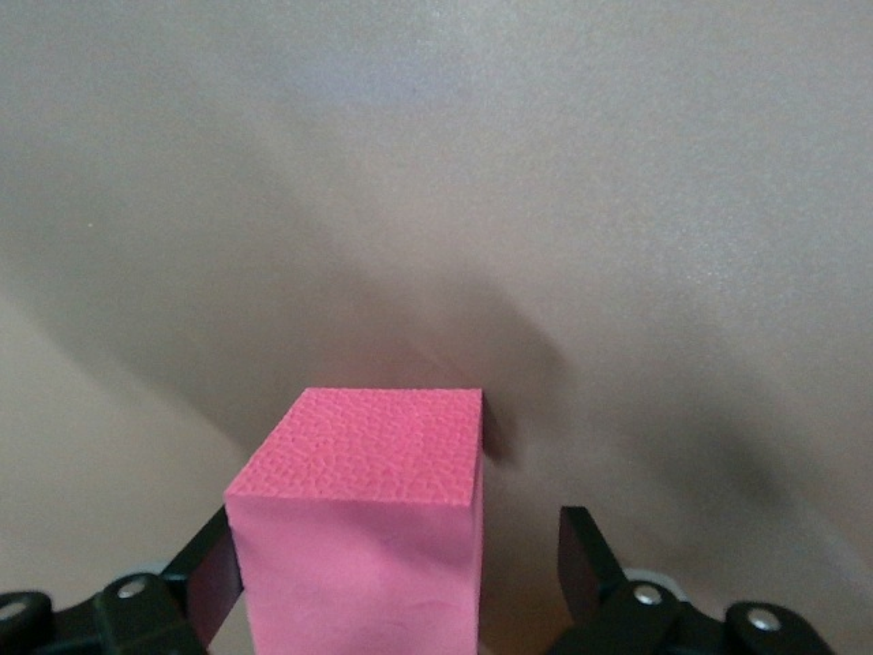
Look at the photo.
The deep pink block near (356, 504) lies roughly 4.9 centimeters from the fingertips.
